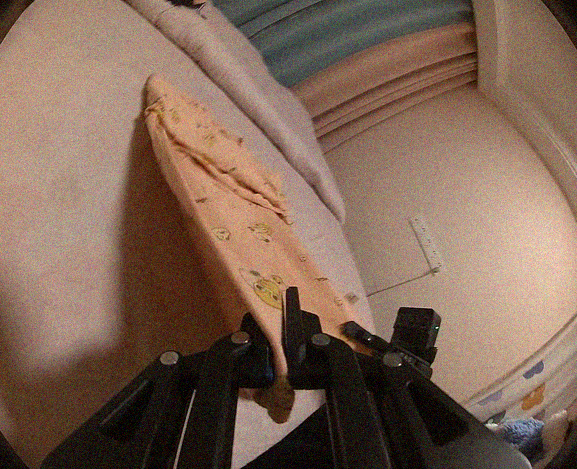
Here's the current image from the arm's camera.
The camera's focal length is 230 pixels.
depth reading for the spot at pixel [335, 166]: 64 inches
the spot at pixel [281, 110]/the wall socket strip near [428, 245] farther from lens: the wall socket strip near [428, 245]
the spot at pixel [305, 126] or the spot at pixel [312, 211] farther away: the spot at pixel [305, 126]
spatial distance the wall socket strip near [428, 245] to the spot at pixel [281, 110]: 43 inches
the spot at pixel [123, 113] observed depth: 7 inches
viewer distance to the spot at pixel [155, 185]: 8 inches
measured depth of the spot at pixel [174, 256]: 8 inches
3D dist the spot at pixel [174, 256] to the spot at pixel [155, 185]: 3 inches
